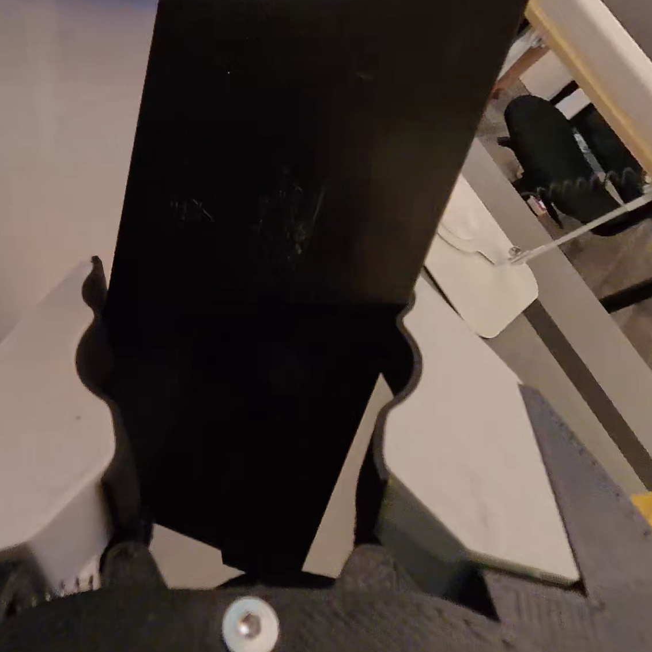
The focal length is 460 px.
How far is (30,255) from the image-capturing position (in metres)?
0.200

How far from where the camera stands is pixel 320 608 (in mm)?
53

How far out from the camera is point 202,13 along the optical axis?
9.0cm

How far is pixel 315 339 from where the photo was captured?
114mm

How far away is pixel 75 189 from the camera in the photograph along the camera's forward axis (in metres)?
0.230

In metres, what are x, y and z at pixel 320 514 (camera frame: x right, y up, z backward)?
(-0.004, -0.050, -0.128)

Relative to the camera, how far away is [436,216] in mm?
108

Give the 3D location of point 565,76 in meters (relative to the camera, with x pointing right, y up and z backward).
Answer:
(1.611, 1.771, -3.554)

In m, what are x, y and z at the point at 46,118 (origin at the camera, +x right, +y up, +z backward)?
(-0.161, 0.119, -0.236)

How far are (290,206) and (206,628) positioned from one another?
81 millimetres

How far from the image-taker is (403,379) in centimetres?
10.6

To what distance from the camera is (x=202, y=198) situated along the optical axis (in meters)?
0.101

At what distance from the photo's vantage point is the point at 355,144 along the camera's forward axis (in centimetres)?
10.1
